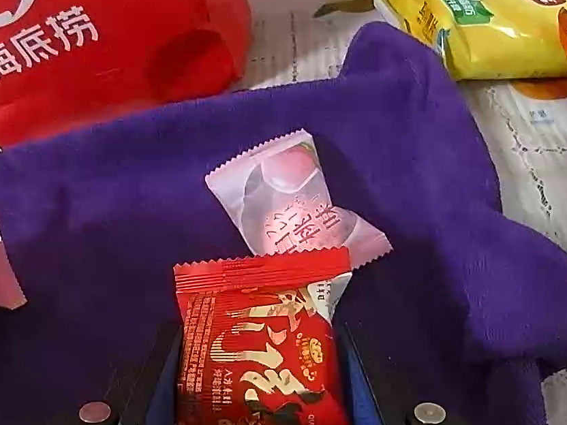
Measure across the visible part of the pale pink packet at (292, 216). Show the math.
Real size: about 4.3 cm
Edge pixels: (247, 246), (329, 192)
Size in the image = sqrt((329 - 247)^2 + (246 - 192)^2) = 98 px
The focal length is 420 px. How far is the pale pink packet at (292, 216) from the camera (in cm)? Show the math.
Depth = focal length * real size / size in the image = 420 * 4.3 / 98 = 18.4 cm
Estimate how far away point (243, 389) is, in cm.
9.9
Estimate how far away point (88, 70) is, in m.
0.237
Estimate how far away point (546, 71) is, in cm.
20.2
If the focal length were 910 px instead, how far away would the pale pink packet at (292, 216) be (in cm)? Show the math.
Depth = focal length * real size / size in the image = 910 * 4.3 / 98 = 39.9 cm
